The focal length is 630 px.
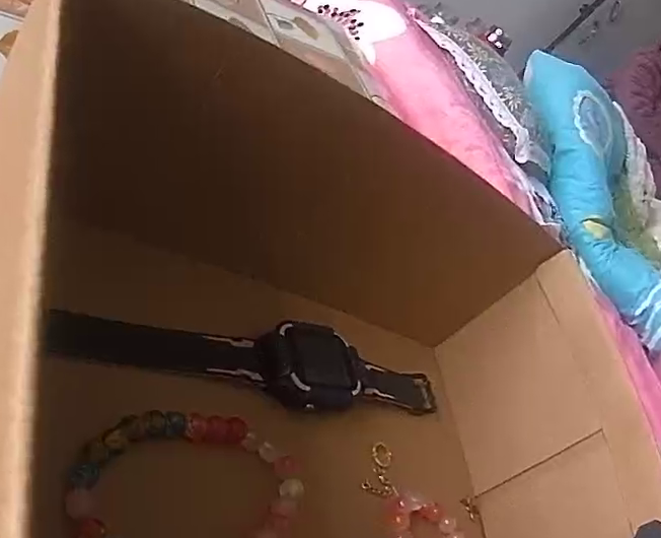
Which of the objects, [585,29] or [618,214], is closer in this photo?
[618,214]

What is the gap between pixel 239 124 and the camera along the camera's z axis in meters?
0.236

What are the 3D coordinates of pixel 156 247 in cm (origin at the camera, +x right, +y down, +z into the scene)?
(-7.7, -1.0, 27.0)

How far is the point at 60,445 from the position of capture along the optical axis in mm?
184

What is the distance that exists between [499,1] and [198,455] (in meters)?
2.553

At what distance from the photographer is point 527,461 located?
1.069ft

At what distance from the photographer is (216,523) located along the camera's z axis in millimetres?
208

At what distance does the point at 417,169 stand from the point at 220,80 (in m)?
0.101

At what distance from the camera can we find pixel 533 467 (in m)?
0.322

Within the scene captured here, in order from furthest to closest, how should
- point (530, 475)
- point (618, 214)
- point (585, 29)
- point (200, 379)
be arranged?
point (585, 29) → point (618, 214) → point (530, 475) → point (200, 379)

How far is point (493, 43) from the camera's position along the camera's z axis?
140.8 cm

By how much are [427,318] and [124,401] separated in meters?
0.205

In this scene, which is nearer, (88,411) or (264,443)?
(88,411)

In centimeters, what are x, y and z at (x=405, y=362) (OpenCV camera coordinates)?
(4.5, 5.3, 36.6)

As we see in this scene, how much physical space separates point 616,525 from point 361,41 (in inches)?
28.52

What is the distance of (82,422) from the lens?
0.195 meters

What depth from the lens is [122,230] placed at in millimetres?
257
